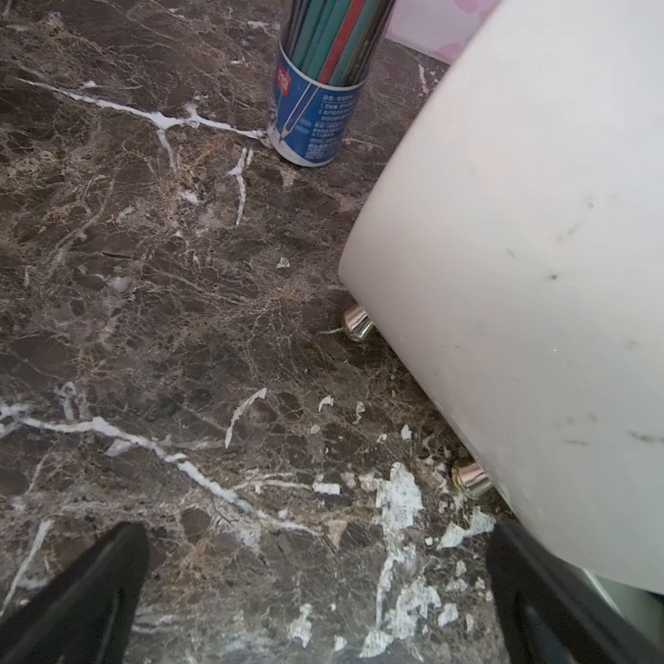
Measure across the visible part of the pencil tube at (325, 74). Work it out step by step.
Real span ≈ 6.1 cm
Edge pixels: (276, 57), (361, 88)
Apparent span = √((361 − 276)² + (88 − 57)²) = 90 px
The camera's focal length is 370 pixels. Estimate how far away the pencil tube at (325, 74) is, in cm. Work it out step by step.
Distance = focal length × real span / apparent span = 370 × 6.1 / 90 = 25.1 cm
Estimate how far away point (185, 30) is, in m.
0.330
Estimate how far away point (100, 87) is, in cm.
28.9
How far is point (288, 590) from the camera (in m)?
0.215
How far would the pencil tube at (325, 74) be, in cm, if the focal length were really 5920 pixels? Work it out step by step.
Distance = focal length × real span / apparent span = 5920 × 6.1 / 90 = 401.2 cm
